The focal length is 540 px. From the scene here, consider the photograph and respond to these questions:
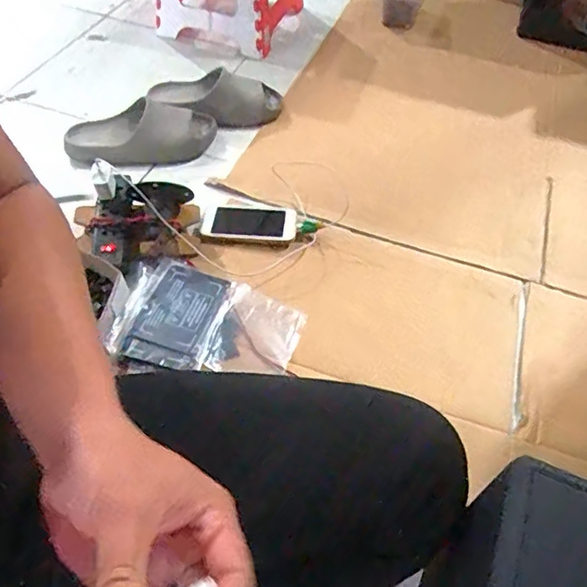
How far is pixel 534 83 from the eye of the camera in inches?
50.38

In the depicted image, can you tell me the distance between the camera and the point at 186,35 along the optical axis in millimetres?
1258

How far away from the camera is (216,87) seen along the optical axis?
1.10 m

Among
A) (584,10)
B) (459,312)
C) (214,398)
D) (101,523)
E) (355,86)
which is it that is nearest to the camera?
(101,523)

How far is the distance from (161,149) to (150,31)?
1.464 ft

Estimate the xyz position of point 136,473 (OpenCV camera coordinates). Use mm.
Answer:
(-79, 90, 272)

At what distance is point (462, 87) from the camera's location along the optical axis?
1.37 meters

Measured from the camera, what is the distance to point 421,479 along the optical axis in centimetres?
47.4

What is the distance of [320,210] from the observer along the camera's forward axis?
95.6 cm

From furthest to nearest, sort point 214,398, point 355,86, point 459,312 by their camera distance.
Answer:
point 355,86
point 459,312
point 214,398

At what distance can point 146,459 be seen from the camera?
28.2cm

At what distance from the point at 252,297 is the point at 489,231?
44.2cm

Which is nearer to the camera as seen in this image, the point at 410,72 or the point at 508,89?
the point at 508,89

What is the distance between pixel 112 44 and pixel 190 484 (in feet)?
4.12

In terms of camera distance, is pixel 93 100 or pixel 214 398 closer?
pixel 214 398

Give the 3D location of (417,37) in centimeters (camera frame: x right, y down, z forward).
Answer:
(31.6, -65.1, 137.8)

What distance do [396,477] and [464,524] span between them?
66 mm

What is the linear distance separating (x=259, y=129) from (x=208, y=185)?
0.19 meters

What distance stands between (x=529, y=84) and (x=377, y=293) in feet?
2.48

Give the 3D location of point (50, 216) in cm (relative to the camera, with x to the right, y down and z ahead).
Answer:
(-18.2, -5.8, 40.5)

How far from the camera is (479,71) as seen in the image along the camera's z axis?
128.9cm

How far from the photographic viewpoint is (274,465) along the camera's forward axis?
1.642 feet

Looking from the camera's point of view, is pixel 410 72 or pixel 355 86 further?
pixel 410 72
